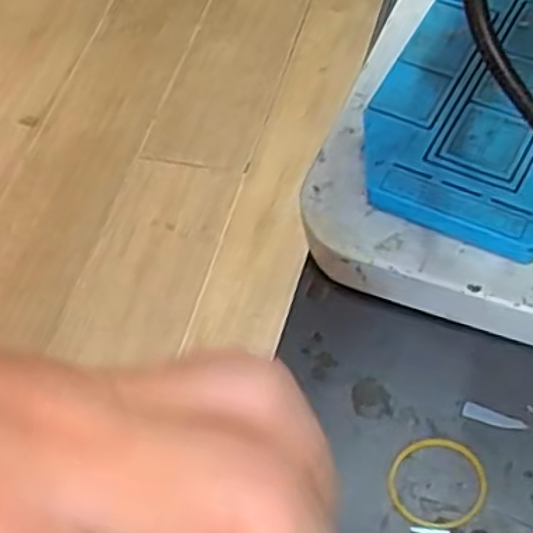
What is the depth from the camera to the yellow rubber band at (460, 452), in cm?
24.7
